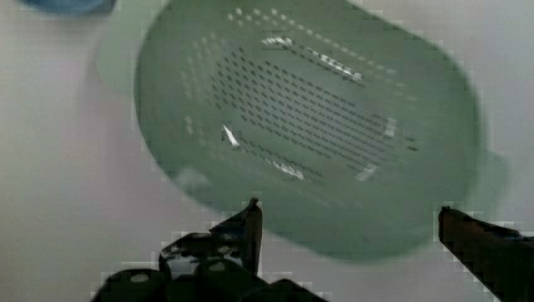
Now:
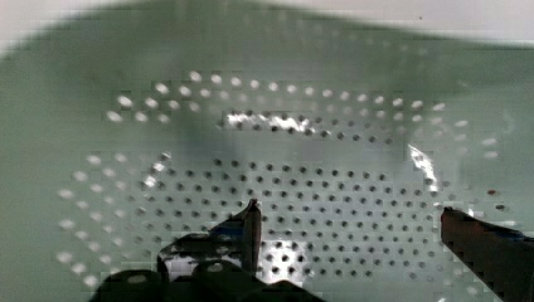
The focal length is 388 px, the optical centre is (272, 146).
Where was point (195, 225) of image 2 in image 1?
[197, 226]
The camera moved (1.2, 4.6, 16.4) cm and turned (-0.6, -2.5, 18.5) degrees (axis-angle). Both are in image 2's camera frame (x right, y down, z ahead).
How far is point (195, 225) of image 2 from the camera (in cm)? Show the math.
Same point in image 1: (197, 226)
Lens distortion: small
With the camera's turn undone = (197, 226) rotated by (0.6, 2.5, -18.5) degrees = (243, 238)
Shift in x = 243 - 195 = 48 px
Pixels from centre = 243 - 272 = -29 px
Depth = (focal length * move right - pixels from centre * move ahead) / shift = (388 * 1.2 - (-29) * 16.4) / 48 = (465.6 - (-475.6)) / 48 = 941.2 / 48 = 19.6 cm
